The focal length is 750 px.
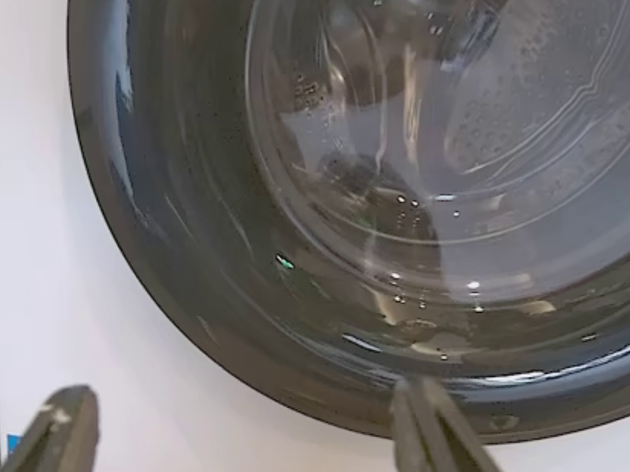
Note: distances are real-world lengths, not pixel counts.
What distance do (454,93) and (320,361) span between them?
194 millimetres

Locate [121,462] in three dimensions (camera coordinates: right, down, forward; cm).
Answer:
(-15.7, 18.4, 58.6)

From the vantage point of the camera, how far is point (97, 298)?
0.51 m

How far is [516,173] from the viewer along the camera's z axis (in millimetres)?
506

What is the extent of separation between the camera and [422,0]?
454mm

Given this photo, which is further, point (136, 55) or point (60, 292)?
point (60, 292)

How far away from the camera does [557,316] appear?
1.686 feet

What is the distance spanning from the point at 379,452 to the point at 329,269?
6.82 inches

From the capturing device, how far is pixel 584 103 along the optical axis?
485 mm

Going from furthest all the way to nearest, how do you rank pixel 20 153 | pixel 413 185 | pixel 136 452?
pixel 136 452 → pixel 413 185 → pixel 20 153

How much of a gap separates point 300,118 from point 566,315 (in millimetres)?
222

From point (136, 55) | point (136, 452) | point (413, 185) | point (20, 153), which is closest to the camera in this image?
point (136, 55)

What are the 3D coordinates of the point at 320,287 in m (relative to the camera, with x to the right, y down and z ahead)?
(0.003, 0.036, 0.505)

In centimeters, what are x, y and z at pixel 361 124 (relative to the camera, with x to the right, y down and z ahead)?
(2.9, -7.0, 48.8)

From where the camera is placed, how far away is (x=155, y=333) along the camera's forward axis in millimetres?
526

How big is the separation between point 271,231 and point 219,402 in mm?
151

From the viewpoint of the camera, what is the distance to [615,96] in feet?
1.58

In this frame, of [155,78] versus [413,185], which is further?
[413,185]

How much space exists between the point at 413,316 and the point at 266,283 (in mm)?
105

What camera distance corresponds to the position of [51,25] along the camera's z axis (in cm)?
42.7

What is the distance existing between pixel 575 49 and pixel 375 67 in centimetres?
12.0

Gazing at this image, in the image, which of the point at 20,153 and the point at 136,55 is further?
the point at 20,153

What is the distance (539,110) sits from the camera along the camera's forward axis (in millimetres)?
487
